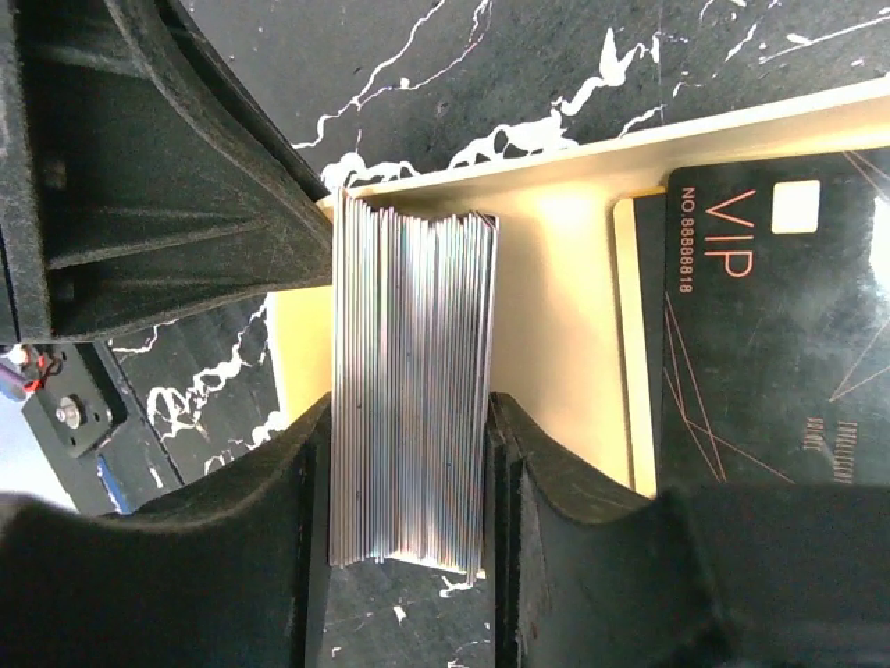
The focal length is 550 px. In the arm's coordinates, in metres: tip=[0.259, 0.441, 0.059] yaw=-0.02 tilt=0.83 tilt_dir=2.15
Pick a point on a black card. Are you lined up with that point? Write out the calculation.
Black card: at (776, 267)
Going straight down, the gripper lands at: (416, 400)
Gap right in the image: about 0.081 m
Gap up in the image: about 0.039 m
Image right, in the arm's axes = (cos(yaw), sin(yaw)) = (cos(-0.02), sin(-0.02)) = (1.000, -0.020)
Image up, in the arm's axes = (-sin(yaw), cos(yaw)) = (0.020, 1.000)
Move = gap right * image right + gap up * image up = 0.081 * (1.000, -0.020) + 0.039 * (0.020, 1.000) = (0.082, 0.037) m
Goal = tip + move = (0.259, 0.441) + (0.082, 0.037) = (0.341, 0.478) m
Length of the move = sqrt(0.082^2 + 0.037^2) = 0.090 m
Lined up (within 0.02 m)? 0.090 >= 0.02, so no
